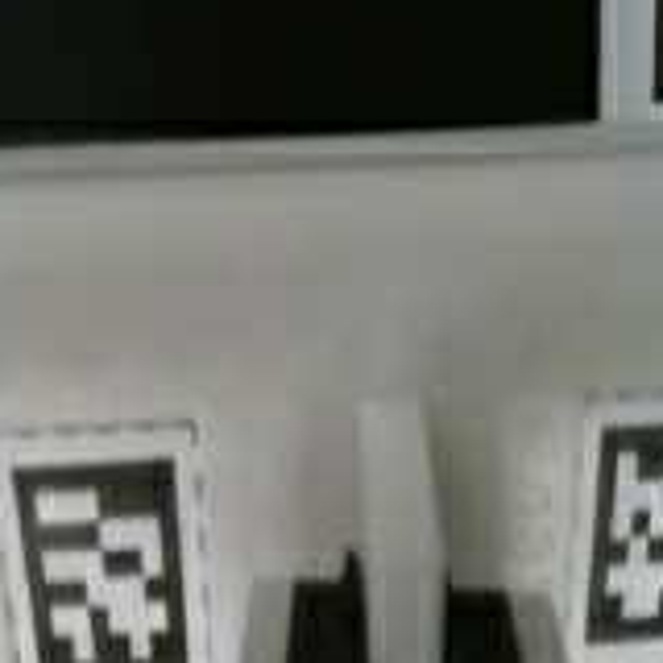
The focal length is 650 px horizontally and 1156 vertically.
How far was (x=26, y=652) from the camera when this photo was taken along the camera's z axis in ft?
0.289

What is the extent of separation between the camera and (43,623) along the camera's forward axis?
8.7 cm

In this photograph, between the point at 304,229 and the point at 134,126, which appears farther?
the point at 134,126

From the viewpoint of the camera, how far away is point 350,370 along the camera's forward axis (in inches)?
3.14

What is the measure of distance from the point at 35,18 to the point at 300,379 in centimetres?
7.7

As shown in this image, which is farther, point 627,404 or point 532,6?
point 532,6

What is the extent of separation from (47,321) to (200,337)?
0.018m

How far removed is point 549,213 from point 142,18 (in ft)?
0.269

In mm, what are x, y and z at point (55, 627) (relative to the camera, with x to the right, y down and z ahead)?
(-35, 21, 87)

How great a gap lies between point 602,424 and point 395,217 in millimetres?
31

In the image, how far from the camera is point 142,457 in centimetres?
8.2

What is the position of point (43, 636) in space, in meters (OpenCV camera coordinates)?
(-0.037, 0.022, 0.088)

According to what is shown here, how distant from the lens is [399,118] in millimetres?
129

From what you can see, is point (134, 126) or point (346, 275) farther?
point (134, 126)

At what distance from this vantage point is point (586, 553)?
0.085 meters

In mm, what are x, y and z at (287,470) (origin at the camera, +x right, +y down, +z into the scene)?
(-5, 10, 83)

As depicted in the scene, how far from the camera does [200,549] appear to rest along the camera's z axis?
85 millimetres

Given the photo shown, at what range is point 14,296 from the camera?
0.254ft

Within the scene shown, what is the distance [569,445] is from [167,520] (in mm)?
51

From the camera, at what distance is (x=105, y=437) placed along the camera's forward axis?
0.082 meters
